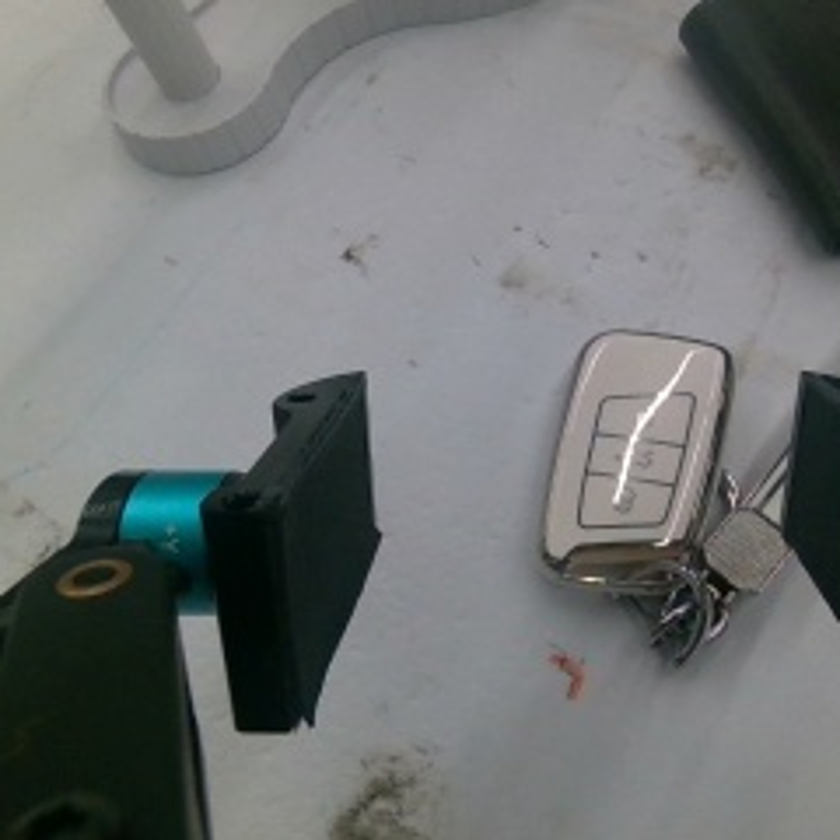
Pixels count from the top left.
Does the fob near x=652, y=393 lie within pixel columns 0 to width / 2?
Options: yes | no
no
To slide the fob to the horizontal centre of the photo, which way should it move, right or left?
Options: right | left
left
